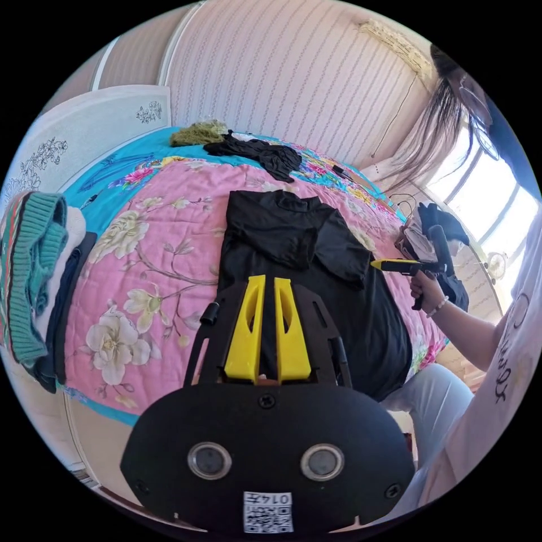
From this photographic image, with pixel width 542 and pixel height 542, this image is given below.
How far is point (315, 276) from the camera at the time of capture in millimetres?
341

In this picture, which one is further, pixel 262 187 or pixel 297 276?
pixel 262 187

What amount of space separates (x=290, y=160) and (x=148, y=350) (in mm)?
1022

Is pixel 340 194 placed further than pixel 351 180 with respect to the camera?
No

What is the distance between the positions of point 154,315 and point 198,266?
11.3cm

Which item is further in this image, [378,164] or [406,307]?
[378,164]

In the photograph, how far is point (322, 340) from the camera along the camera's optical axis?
0.241ft

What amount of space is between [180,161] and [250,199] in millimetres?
435

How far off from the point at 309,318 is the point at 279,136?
6.241 feet

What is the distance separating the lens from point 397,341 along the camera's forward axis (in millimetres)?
303

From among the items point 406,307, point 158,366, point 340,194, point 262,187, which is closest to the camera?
point 158,366

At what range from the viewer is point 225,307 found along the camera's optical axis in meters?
0.091

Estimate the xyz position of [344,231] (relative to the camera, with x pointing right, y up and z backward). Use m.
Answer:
(0.243, 0.150, -0.491)

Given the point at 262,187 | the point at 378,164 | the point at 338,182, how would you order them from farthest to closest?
the point at 378,164 > the point at 338,182 > the point at 262,187

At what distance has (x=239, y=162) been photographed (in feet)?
2.012

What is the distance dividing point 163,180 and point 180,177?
6.1cm

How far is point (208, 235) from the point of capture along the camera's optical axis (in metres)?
0.319

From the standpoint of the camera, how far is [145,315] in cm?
19.3

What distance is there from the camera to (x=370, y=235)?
56.3 cm

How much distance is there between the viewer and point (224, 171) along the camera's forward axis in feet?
1.644

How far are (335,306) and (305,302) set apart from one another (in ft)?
0.812

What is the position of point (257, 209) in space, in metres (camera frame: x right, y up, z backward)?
(-0.042, 0.183, -0.411)

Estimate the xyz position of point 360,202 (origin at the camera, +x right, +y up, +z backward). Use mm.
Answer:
(504, 423, -773)
